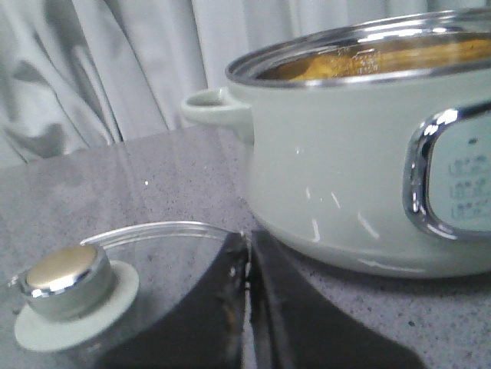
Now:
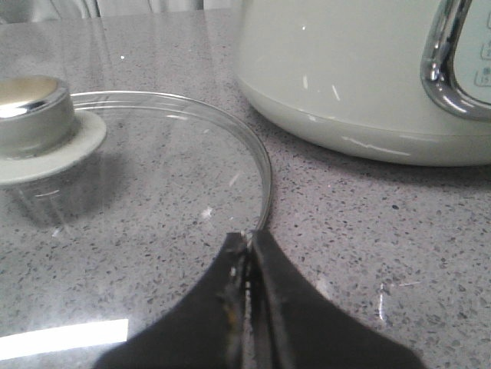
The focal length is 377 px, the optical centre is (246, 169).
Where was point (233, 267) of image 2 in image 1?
on the gripper
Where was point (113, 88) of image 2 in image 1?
[141, 217]
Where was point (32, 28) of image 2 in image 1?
[65, 162]
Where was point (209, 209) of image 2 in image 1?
hidden
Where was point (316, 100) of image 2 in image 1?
[320, 230]
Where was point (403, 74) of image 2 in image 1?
[389, 208]
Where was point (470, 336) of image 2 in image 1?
out of view
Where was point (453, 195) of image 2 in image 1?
[465, 304]
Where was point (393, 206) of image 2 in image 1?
[410, 322]
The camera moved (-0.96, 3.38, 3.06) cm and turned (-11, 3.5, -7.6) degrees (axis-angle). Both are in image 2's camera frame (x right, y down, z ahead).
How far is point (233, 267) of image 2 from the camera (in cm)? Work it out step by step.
In image 1: it moves with the camera, so can't triangulate
Depth by eye ≈ 8.8 cm
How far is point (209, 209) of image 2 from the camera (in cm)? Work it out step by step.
In image 1: hidden, so can't triangulate
Depth by eye ≈ 20.5 cm
